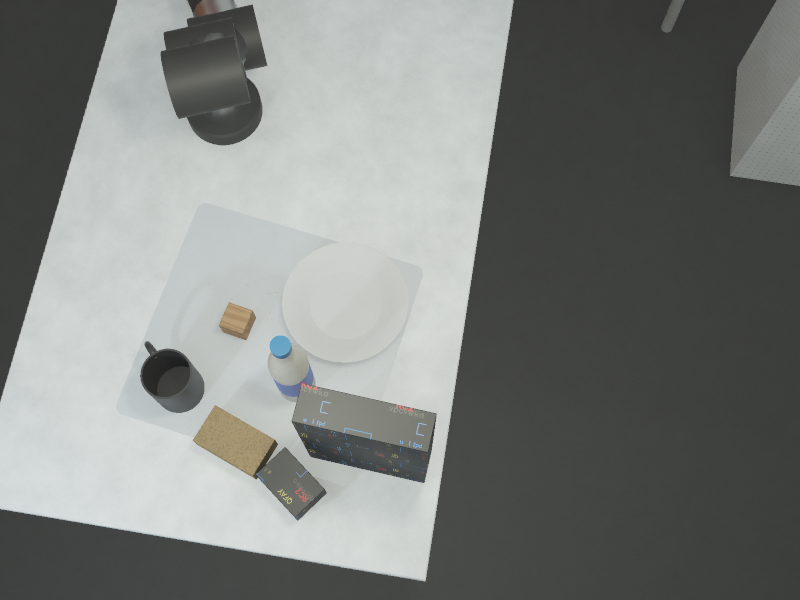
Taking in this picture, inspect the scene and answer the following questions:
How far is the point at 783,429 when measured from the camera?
224.3 cm

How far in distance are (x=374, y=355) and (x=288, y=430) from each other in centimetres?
18.4

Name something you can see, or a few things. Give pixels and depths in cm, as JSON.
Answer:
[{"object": "cube", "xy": [237, 321], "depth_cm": 163.5}]

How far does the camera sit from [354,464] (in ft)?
5.16

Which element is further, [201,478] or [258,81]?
[258,81]

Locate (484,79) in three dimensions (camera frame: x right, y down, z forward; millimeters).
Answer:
(151, -394, 1817)

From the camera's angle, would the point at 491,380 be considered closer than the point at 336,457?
No

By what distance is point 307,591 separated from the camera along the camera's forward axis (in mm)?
2141

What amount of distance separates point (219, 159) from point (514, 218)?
863 mm

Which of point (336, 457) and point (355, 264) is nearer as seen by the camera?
point (336, 457)

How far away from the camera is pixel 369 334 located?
166.3 cm

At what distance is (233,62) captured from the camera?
146.1cm

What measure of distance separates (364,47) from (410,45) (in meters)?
0.08

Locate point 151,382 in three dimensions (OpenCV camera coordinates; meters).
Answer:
(-0.391, 0.130, 1.603)

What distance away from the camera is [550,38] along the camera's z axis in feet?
8.38

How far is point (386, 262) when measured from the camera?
1.69m

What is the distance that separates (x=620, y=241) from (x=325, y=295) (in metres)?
0.95

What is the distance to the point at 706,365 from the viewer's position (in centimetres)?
228.9
